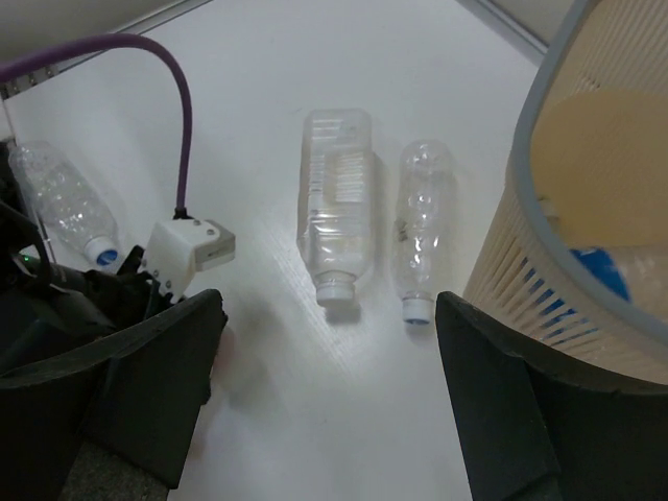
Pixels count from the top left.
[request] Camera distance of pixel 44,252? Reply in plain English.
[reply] It's roughly 251 millimetres from the lens.
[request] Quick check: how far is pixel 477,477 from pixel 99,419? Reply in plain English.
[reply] ~88 millimetres
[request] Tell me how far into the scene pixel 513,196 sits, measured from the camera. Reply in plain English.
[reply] Roughly 176 millimetres.
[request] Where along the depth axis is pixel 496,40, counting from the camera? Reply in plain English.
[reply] Roughly 607 millimetres.
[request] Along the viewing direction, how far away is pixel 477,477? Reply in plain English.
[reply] Roughly 103 millimetres from the viewpoint.
